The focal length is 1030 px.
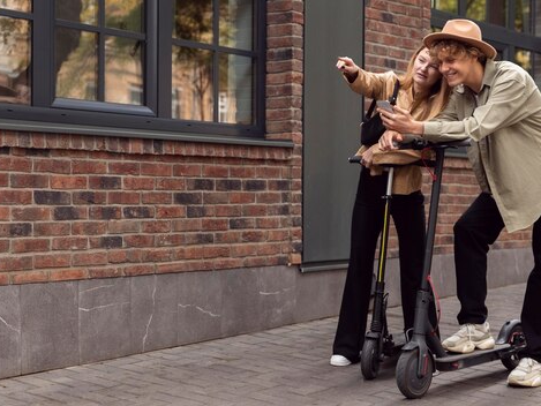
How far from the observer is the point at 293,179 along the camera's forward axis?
24.0 ft

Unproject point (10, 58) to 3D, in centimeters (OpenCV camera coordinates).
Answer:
(-146, -81, 578)

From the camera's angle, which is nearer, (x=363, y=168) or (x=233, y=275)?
(x=363, y=168)

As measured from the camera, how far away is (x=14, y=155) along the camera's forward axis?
219 inches

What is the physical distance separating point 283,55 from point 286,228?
1.23 metres

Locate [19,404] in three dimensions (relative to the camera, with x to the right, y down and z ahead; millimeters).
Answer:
(-1225, 980, 5005)

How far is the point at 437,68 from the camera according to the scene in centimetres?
542

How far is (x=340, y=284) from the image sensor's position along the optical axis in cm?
779

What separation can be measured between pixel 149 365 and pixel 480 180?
7.10ft

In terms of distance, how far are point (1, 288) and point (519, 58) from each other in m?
6.83

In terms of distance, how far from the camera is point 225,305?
681 cm

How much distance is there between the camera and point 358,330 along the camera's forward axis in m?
5.96

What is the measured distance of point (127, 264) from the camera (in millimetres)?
6199

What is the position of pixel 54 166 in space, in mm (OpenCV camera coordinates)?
(-1210, -204, 5767)

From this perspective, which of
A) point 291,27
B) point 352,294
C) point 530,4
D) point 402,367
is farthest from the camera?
point 530,4

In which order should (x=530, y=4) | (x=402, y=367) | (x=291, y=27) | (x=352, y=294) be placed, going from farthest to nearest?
(x=530, y=4)
(x=291, y=27)
(x=352, y=294)
(x=402, y=367)

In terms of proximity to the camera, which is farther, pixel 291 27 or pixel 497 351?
pixel 291 27

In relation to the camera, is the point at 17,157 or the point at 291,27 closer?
the point at 17,157

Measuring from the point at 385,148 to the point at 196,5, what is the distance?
234 centimetres

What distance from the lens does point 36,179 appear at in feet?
18.7

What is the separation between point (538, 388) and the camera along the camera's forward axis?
17.7ft

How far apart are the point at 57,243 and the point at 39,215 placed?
202 mm

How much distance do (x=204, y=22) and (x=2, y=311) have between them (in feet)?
8.32
